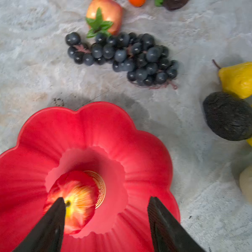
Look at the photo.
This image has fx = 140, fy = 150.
| fingertips to the red apple at <80, 196> along approach axis | 2 in. |
| the avocado at <229, 117> forward distance from tips along the gripper's axis | 5 in. |
| the yellow pear at <243, 78> position wrt fingertips | Right by 9 in, up by 2 in and forward by 6 in. |
| jaw alignment to the avocado at <229, 117> | Right by 7 in and up by 0 in. |
| lateral gap from the fingertips to the red flower-shaped fruit bowl at <21, 166> | Left by 5 in. |
| camera range to the red flower-shaped fruit bowl at <21, 166> | 8 in. |
| the red apple at <80, 196> left-right relation to gripper | Left. |
